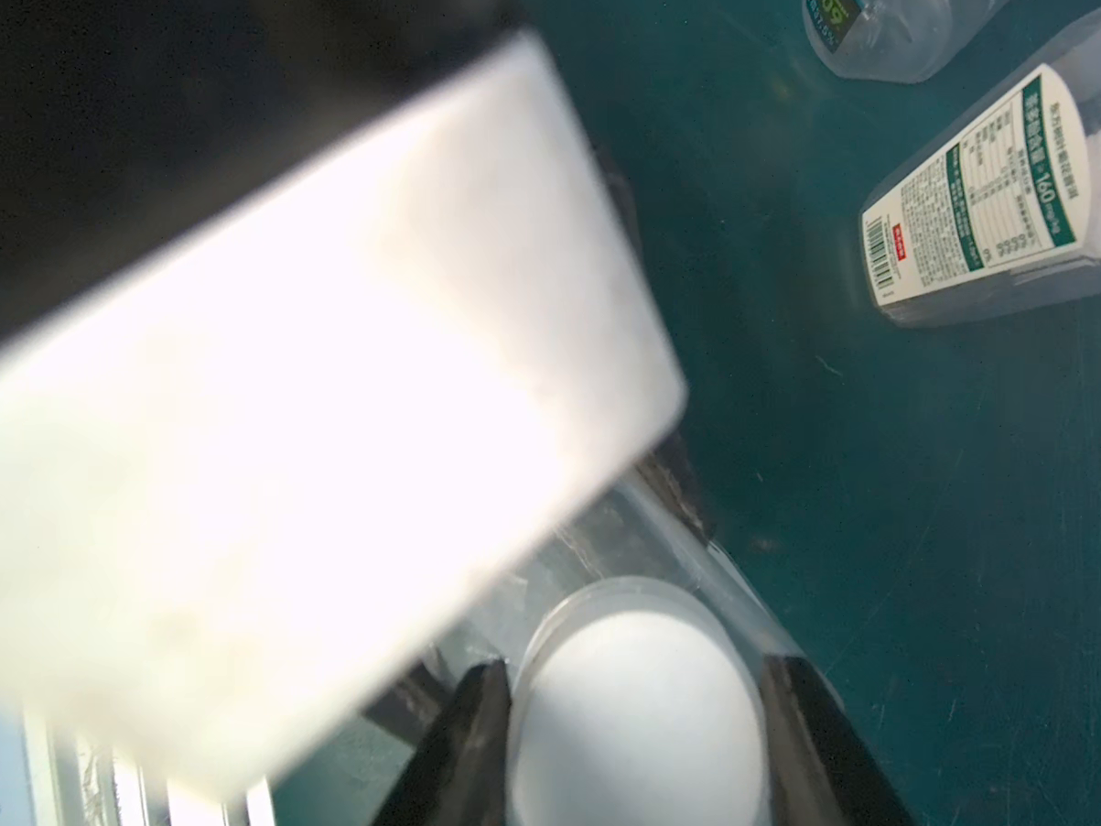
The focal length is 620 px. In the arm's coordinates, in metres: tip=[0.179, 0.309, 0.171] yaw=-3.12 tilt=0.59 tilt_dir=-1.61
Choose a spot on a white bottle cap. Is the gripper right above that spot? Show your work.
White bottle cap: pixel (639, 769)
Where the gripper would land: (620, 701)
Gap right in the picture ≈ 0.002 m
Gap up in the picture ≈ -0.005 m
Picture right, in the arm's axes = (cos(yaw), sin(yaw)) = (cos(-3.12), sin(-3.12)) = (-1.000, -0.022)
Picture up, in the arm's axes = (-sin(yaw), cos(yaw)) = (0.022, -1.000)
Move = gap right × picture right + gap up × picture up = 0.002 × (-1.000, -0.022) + (-0.005) × (0.022, -1.000) = (-0.002, 0.005) m
Goal = tip + move = (0.179, 0.309) + (-0.002, 0.005) = (0.177, 0.314) m
Distance to move = √((-0.002)² + 0.005²) = 0.005 m
Lined up (within 0.02 m)? 0.005 < 0.02, so yes
